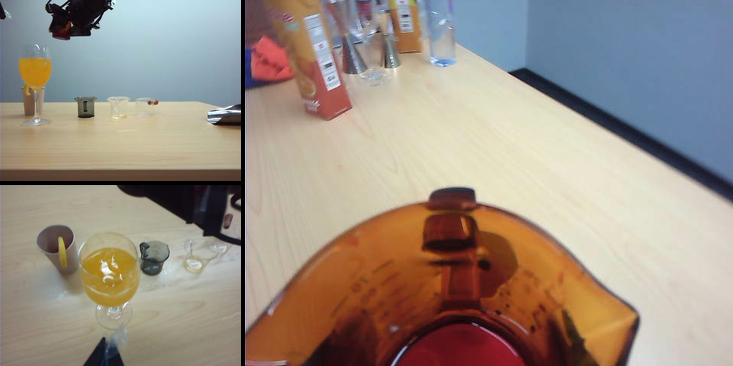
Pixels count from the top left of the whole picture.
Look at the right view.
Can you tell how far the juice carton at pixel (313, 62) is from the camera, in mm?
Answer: 599 mm
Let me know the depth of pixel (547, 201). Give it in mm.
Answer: 508 mm
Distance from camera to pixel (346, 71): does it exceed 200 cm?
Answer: No
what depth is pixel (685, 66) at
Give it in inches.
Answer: 60.2 in
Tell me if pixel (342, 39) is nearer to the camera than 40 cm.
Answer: No
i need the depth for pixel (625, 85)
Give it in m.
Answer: 1.853 m
